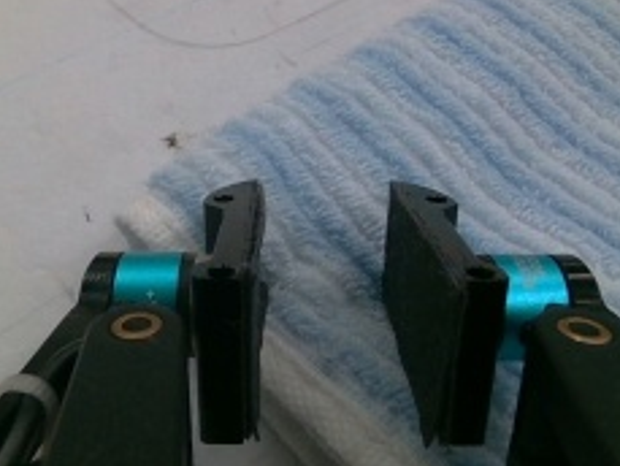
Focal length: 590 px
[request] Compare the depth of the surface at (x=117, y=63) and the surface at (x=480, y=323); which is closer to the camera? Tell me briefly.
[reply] The nearer one is the surface at (x=480, y=323).
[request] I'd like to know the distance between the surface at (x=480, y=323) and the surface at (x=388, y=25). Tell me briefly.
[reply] Best guess: 0.120 meters.
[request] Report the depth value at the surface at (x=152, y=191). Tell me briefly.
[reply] The surface at (x=152, y=191) sits about 0.118 meters away.
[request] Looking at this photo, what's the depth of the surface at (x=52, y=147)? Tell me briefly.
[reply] Estimated at 0.131 meters.
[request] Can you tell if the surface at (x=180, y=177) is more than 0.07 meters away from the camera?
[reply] Yes.
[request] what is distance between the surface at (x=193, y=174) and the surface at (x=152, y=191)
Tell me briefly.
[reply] Around 0.009 meters.
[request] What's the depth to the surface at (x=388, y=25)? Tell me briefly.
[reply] The camera is 0.171 meters from the surface at (x=388, y=25).
